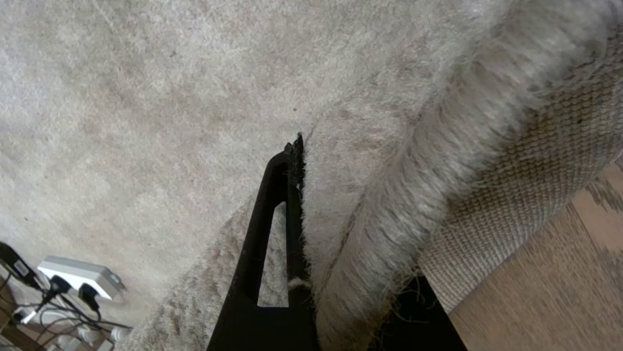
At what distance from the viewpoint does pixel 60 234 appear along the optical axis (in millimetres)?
738

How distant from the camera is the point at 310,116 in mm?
345

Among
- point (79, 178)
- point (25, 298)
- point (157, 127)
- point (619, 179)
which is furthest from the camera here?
point (25, 298)

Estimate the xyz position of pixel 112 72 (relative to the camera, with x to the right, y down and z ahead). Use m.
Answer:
(-0.178, -0.091, 0.404)

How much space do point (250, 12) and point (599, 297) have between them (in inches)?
12.72

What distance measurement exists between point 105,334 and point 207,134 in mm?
806

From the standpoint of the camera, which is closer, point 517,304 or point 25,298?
point 517,304

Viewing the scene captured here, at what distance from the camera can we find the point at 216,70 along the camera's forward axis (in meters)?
0.352

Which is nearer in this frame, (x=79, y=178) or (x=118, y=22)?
(x=118, y=22)

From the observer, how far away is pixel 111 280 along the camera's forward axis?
75.8 centimetres

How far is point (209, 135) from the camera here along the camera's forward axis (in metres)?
0.405

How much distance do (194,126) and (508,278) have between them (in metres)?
0.289

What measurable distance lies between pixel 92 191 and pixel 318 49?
41.2 centimetres

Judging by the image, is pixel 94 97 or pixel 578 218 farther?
pixel 94 97

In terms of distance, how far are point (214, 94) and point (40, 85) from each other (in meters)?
0.228

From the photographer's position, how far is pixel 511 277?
0.379 m

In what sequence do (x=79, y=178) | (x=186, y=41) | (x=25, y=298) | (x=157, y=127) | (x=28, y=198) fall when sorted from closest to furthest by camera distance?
1. (x=186, y=41)
2. (x=157, y=127)
3. (x=79, y=178)
4. (x=28, y=198)
5. (x=25, y=298)

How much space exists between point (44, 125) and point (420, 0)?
0.451 meters

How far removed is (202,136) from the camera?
16.18 inches

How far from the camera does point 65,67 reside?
16.83 inches

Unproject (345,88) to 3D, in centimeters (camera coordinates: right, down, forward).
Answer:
(2.2, -5.8, 31.9)

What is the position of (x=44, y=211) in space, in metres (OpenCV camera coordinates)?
(-0.422, 0.057, 0.699)

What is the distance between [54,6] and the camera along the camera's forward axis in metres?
0.376
